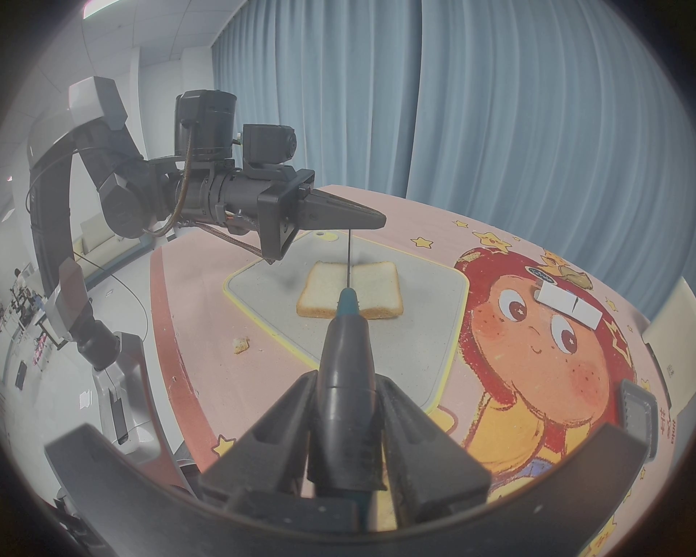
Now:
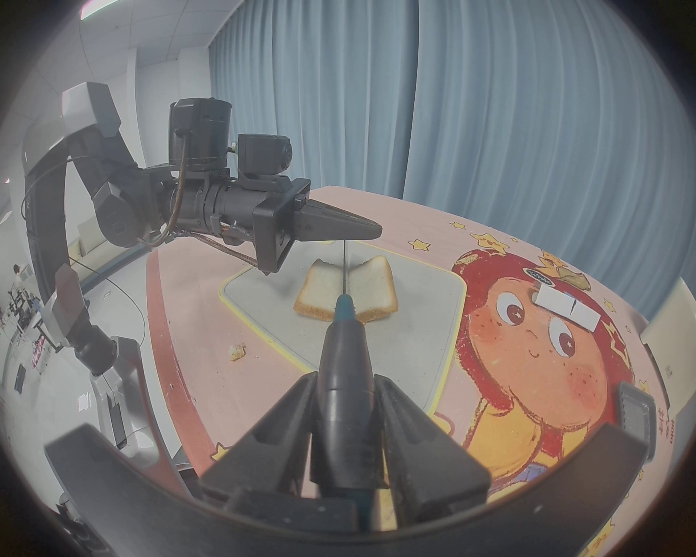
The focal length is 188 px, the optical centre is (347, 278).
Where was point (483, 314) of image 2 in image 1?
[486, 310]
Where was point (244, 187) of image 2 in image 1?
[249, 176]
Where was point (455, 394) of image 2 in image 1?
[458, 388]
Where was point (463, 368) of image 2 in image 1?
[466, 362]
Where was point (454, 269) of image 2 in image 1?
[456, 266]
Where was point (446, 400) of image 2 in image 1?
[449, 393]
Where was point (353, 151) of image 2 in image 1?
[356, 151]
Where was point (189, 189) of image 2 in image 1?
[195, 179]
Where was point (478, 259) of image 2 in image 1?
[480, 257]
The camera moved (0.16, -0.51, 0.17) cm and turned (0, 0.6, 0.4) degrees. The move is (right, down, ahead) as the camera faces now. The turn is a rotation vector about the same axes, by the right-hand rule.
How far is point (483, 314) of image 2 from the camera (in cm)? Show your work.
In image 1: (486, 310)
Lens distortion: too large to triangulate
Depth by eye ~ 18.0 cm
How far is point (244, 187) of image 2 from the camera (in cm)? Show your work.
In image 1: (249, 176)
Lens distortion: too large to triangulate
Depth by eye ~ 13.0 cm
